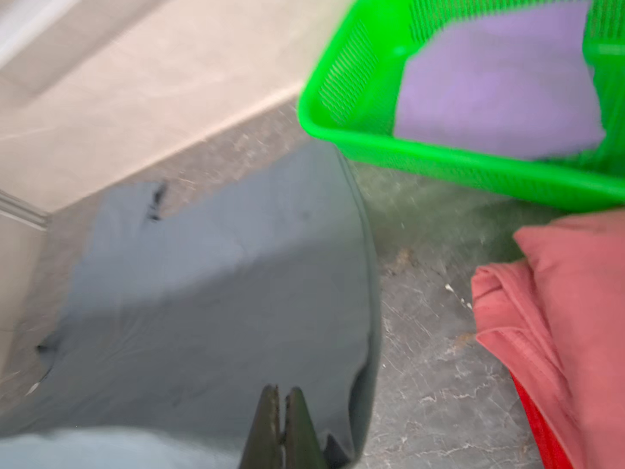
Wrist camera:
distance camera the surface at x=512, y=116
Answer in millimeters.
334

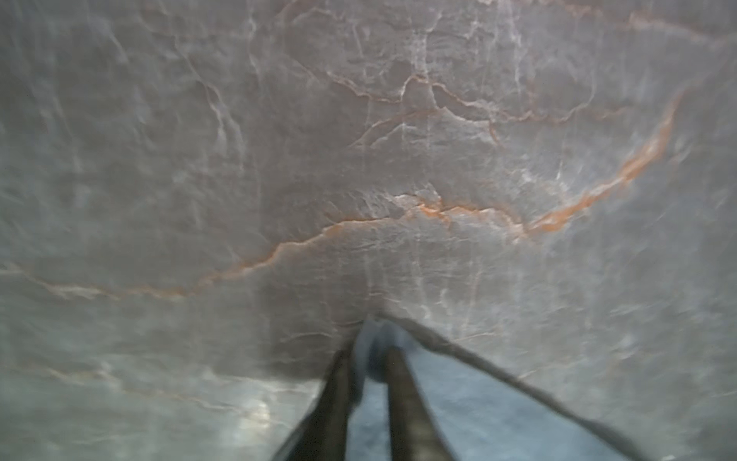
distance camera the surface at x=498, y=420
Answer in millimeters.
107

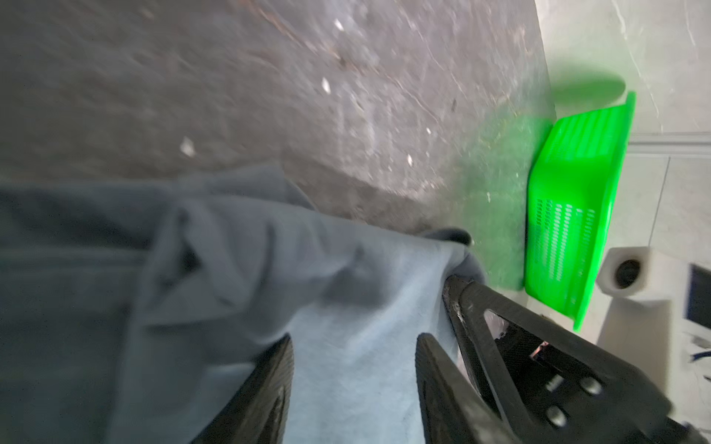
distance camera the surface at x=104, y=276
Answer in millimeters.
64

